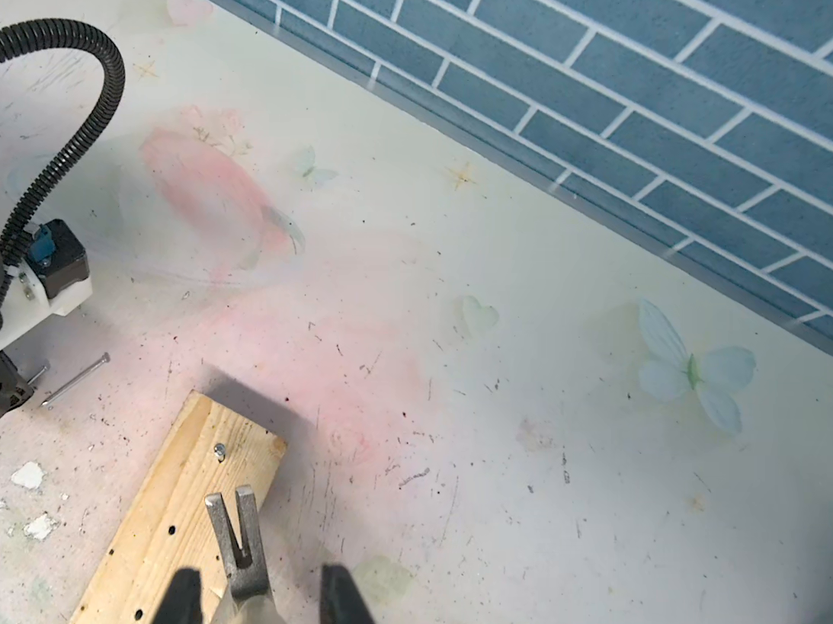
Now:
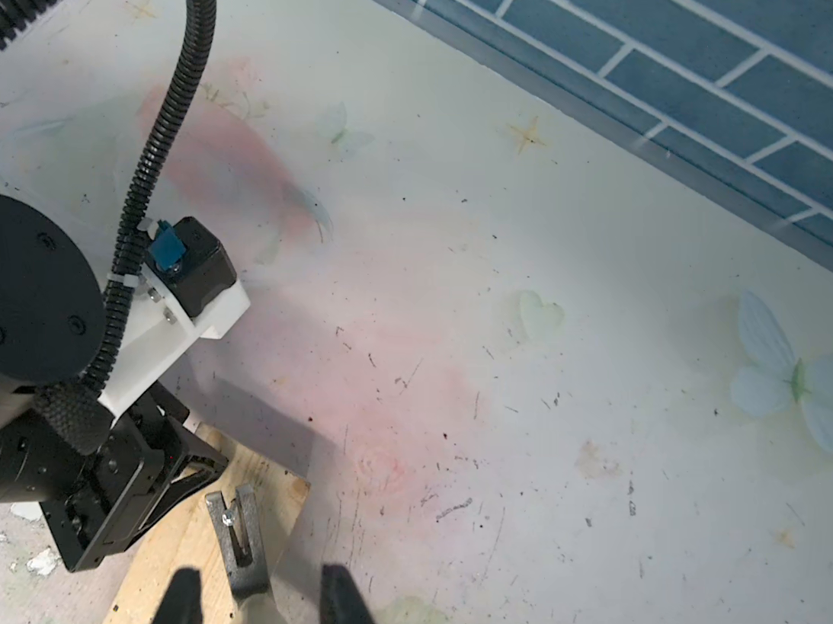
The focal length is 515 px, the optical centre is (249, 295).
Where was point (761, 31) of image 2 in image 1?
[625, 93]
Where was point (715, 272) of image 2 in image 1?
[618, 285]
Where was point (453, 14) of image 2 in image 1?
[399, 86]
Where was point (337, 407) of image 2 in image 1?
[310, 389]
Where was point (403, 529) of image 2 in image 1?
[370, 495]
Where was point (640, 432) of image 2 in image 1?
[569, 413]
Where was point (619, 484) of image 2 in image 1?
[555, 457]
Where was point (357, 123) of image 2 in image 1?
[323, 162]
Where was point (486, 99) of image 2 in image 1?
[427, 148]
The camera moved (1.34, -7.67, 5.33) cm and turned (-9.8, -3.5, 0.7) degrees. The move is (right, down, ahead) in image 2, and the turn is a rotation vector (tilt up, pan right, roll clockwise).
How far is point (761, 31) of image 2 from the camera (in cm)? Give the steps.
Same point in image 1: (625, 93)
Lens distortion: small, but non-square pixels can throw off triangulation
Depth by eye ≈ 32.8 cm
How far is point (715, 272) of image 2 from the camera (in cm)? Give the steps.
Same point in image 1: (618, 285)
Lens distortion: small
With the camera's turn undone = (618, 285) rotated by (9.8, 3.5, -0.7) degrees = (675, 188)
Parallax in y = 188 − 272 = -84 px
Pixels from centre = 188 − 295 = -107 px
Depth = (focal length × move down − pixels from centre × move ahead) / parallax = (515 × (-7.67) − (-107) × 5.33) / (-84) = (-3950.05 − (-570.31)) / (-84) = -3379.74 / (-84) = 40.2 cm
